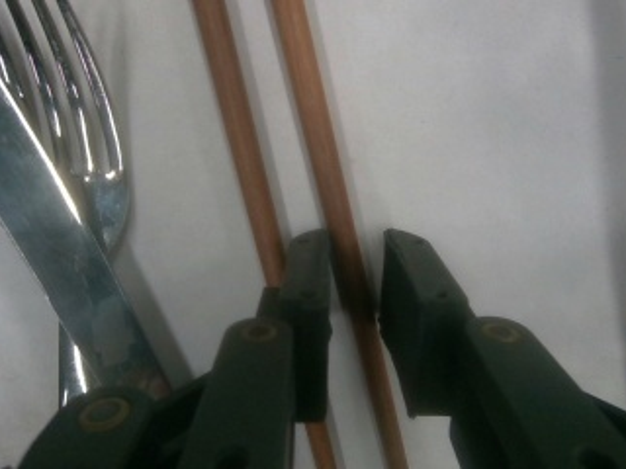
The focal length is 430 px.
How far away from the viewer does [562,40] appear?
0.340ft

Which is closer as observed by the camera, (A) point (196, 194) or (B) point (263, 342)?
(B) point (263, 342)

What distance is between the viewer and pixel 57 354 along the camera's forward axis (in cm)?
11.1

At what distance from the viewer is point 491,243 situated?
0.110 meters

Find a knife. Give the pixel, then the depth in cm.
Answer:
(12, 167), 9.4 cm

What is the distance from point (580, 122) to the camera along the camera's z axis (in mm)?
107

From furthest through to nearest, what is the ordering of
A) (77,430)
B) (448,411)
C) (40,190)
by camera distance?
(40,190), (448,411), (77,430)

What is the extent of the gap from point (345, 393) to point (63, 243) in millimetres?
80

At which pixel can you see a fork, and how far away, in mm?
(106,200), 104 mm

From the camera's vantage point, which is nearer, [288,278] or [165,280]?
[288,278]

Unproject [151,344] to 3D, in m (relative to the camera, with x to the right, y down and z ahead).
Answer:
(-0.040, 0.027, 0.105)

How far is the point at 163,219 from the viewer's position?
107 millimetres

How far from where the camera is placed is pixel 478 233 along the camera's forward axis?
110 mm

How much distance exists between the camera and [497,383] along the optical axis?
5.6 cm

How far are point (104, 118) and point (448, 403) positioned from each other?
98 millimetres

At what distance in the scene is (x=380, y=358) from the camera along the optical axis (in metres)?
0.113

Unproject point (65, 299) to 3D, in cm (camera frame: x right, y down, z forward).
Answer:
(-5.7, 1.5, 9.7)

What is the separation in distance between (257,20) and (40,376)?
0.349 ft

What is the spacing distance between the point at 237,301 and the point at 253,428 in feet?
0.206
